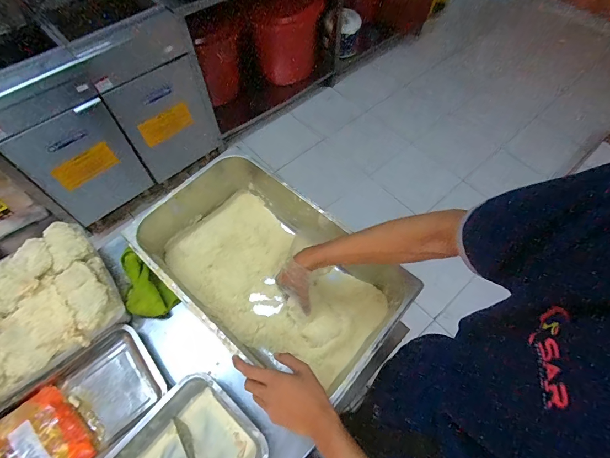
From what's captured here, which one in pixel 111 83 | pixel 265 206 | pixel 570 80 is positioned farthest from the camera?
pixel 111 83

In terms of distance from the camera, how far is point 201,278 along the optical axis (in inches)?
29.49

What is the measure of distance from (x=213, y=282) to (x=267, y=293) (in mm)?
125

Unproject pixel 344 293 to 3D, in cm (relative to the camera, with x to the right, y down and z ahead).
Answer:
(8.9, 14.4, 73.5)

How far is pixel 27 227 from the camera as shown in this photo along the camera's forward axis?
5.470 ft

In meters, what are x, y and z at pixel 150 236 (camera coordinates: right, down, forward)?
(-0.344, 0.017, 0.736)

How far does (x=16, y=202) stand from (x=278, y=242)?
4.952ft

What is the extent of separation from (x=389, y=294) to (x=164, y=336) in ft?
1.62

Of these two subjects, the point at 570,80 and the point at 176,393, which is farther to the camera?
the point at 176,393

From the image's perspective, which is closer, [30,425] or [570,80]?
[570,80]

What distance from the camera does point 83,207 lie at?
1.75m

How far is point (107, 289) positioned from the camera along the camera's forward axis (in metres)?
0.67

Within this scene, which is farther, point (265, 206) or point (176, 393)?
point (265, 206)

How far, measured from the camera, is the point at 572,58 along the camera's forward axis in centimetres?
33.9

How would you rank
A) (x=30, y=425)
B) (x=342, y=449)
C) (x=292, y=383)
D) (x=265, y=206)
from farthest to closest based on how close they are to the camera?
(x=265, y=206), (x=30, y=425), (x=292, y=383), (x=342, y=449)

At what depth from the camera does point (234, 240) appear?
79.1 cm

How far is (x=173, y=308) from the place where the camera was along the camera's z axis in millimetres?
742

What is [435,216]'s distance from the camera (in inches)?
18.29

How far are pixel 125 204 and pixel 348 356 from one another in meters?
1.67

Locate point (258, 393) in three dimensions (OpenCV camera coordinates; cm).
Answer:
(-7.2, 25.4, 50.9)

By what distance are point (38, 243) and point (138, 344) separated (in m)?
0.31

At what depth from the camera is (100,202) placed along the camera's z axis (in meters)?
1.78

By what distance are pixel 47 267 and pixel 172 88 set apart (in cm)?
108.0
